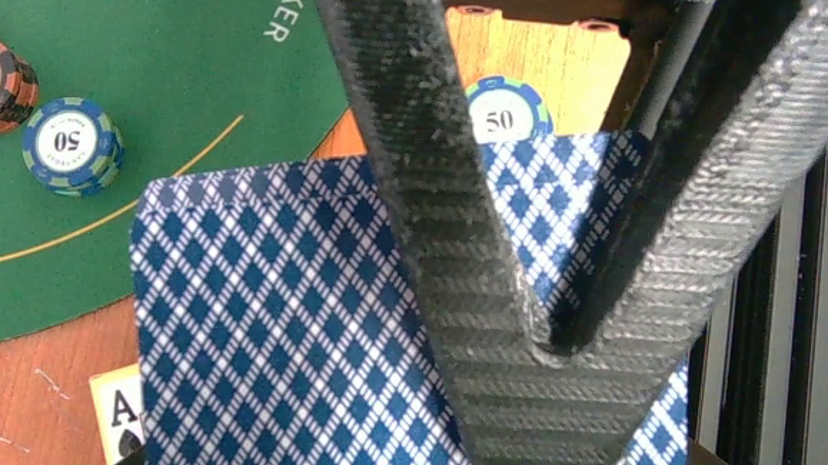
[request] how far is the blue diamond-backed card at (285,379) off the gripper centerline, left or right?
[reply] Something like 1.6 cm left.
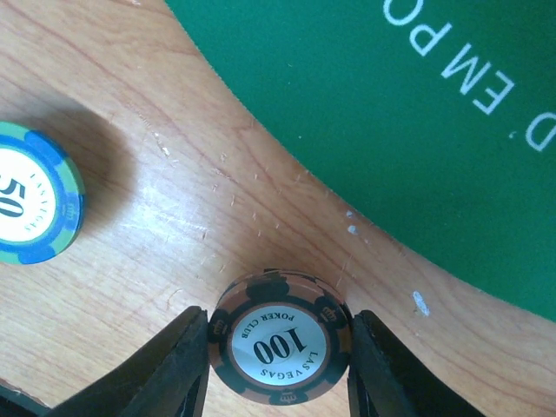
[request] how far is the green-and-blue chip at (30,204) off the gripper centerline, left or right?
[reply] Something like 6.9 cm left.
